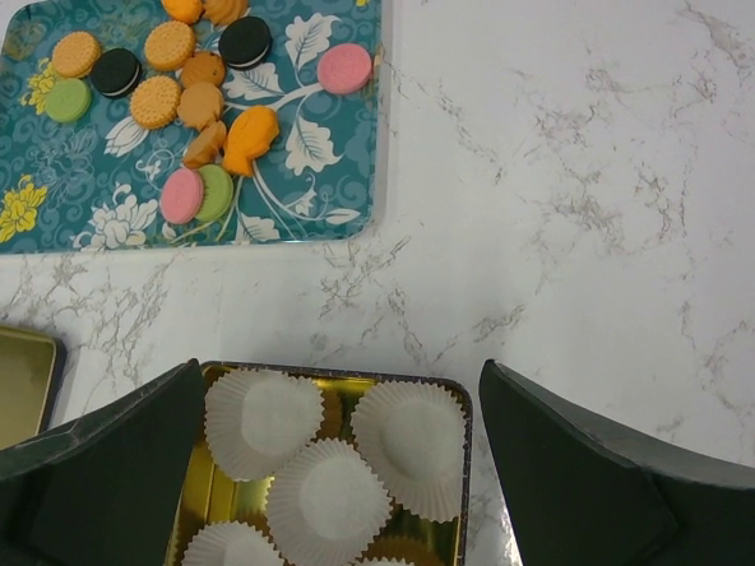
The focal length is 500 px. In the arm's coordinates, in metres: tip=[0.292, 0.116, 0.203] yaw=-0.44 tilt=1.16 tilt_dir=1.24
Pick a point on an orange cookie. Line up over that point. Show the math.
Orange cookie: pixel (156, 98)
Spot straight below the gripper: (409, 417)
Offset right in the image ≈ -0.201 m
Offset up in the image ≈ 0.268 m
Image right, in the arm's axes = (cos(yaw), sin(yaw)) = (cos(-0.44), sin(-0.44)) = (0.905, -0.426)
Image up, in the arm's axes = (-sin(yaw), cos(yaw)) = (0.426, 0.905)
Move = offset right * image right + offset up * image up = -0.201 * (0.905, -0.426) + 0.268 * (0.426, 0.905) = (-0.068, 0.328) m
Goal = tip + move = (0.292, 0.116) + (-0.068, 0.328) = (0.224, 0.444) m
Distance to move = sqrt((-0.068)^2 + 0.328^2) = 0.335 m
Already lined up (within 0.02 m)? 0.335 >= 0.02, so no
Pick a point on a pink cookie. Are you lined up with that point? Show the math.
Pink cookie: pixel (344, 66)
Spot straight below the gripper: (409, 417)
Offset right in the image ≈ -0.038 m
Offset up in the image ≈ 0.272 m
Image right, in the arm's axes = (cos(yaw), sin(yaw)) = (cos(-0.44), sin(-0.44)) = (0.905, -0.426)
Image up, in the arm's axes = (-sin(yaw), cos(yaw)) = (0.426, 0.905)
Move = offset right * image right + offset up * image up = -0.038 * (0.905, -0.426) + 0.272 * (0.426, 0.905) = (0.081, 0.262) m
Goal = tip + move = (0.292, 0.116) + (0.081, 0.262) = (0.373, 0.378) m
Distance to move = sqrt(0.081^2 + 0.262^2) = 0.274 m
Lined up (within 0.02 m)? 0.274 >= 0.02, so no
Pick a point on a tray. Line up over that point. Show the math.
Tray: pixel (54, 185)
Spot straight below the gripper: (409, 417)
Offset right in the image ≈ -0.307 m
Offset up in the image ≈ 0.208 m
Image right, in the arm's axes = (cos(yaw), sin(yaw)) = (cos(-0.44), sin(-0.44)) = (0.905, -0.426)
Image up, in the arm's axes = (-sin(yaw), cos(yaw)) = (0.426, 0.905)
Move = offset right * image right + offset up * image up = -0.307 * (0.905, -0.426) + 0.208 * (0.426, 0.905) = (-0.189, 0.319) m
Goal = tip + move = (0.292, 0.116) + (-0.189, 0.319) = (0.103, 0.435) m
Distance to move = sqrt((-0.189)^2 + 0.319^2) = 0.371 m
Already lined up (within 0.02 m)? 0.371 >= 0.02, so no
